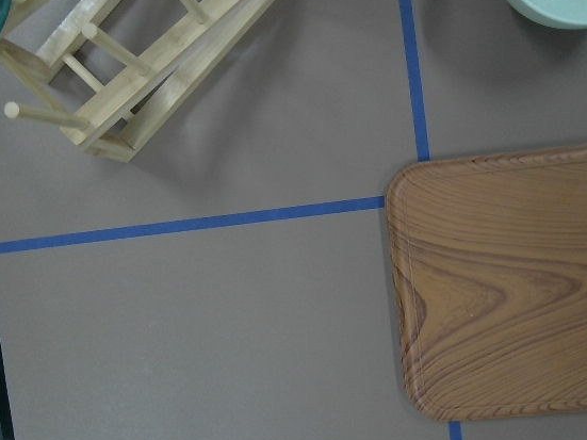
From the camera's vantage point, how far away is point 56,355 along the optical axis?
44.3 cm

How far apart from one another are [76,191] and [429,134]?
31.0 cm

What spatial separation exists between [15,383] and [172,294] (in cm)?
16.9

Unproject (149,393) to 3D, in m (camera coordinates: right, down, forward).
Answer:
(-0.127, 0.154, 0.438)

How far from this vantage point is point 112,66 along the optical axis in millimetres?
430

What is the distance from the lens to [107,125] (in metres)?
0.342

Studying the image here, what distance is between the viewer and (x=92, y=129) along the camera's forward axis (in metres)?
0.333

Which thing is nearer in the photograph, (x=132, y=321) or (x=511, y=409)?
(x=511, y=409)

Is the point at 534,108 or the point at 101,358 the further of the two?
the point at 101,358

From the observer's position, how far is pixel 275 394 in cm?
42.9

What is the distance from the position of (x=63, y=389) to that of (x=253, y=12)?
0.368 meters

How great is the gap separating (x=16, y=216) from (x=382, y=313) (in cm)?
33.5

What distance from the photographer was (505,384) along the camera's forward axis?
1.319 ft

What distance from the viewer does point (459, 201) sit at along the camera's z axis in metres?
0.399

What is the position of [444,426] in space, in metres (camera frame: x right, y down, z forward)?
(0.127, 0.174, 0.418)

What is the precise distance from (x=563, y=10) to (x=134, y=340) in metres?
0.448

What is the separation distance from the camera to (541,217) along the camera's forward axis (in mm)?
394

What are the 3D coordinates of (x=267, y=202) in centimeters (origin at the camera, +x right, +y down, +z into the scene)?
(-2.2, -1.5, 42.4)

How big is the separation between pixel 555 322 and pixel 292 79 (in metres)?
0.291

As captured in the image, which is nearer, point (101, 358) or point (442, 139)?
point (442, 139)

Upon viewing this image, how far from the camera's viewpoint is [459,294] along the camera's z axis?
0.402 meters
